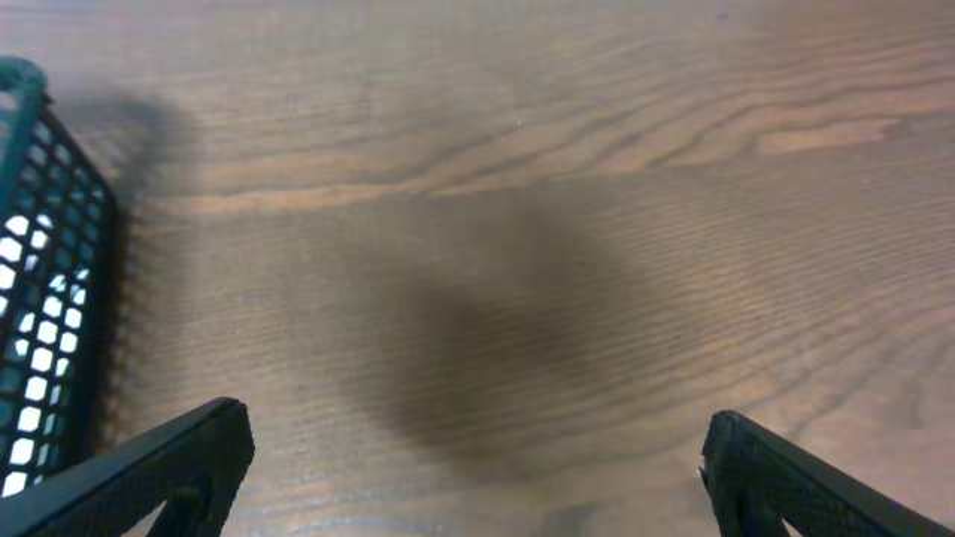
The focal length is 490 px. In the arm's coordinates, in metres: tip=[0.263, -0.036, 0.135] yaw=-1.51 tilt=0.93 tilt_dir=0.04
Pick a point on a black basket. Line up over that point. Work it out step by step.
Black basket: pixel (57, 202)
Going straight down, the gripper lands at: (464, 493)
Gap right in the picture ≈ -0.195 m
Gap up in the picture ≈ 0.119 m
Picture right, in the arm's axes = (cos(yaw), sin(yaw)) = (cos(-1.51), sin(-1.51)) = (0.061, -0.998)
Picture up, in the arm's axes = (-sin(yaw), cos(yaw)) = (0.998, 0.061)
Move = gap right · picture right + gap up · picture up = -0.195 · (0.061, -0.998) + 0.119 · (0.998, 0.061) = (0.107, 0.202) m
Target = tip + move = (0.263, -0.036) + (0.107, 0.202) = (0.370, 0.166) m
Distance to move = √(0.107² + 0.202²) = 0.229 m
Lined up to begin with (within 0.02 m)? 0.229 ≥ 0.02, so no
